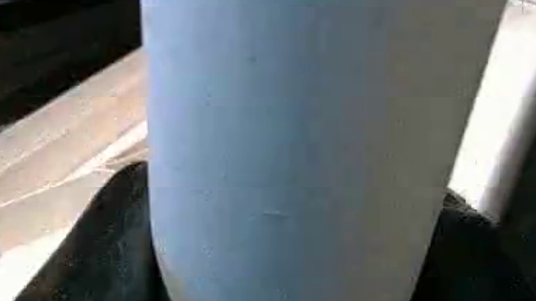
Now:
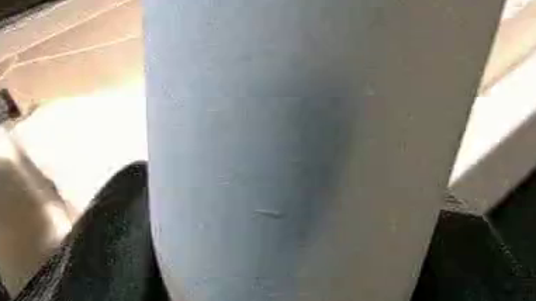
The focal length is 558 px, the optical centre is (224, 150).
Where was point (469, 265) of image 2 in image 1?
on the gripper
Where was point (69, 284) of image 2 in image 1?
on the gripper
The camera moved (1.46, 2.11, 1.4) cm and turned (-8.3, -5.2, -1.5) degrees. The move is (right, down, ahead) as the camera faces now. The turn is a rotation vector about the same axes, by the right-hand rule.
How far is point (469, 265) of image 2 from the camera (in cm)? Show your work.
Match in image 1: it moves with the camera, so can't triangulate
Depth ≈ 6.8 cm
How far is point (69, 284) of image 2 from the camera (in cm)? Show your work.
Match in image 1: it moves with the camera, so can't triangulate
Depth ≈ 6.5 cm
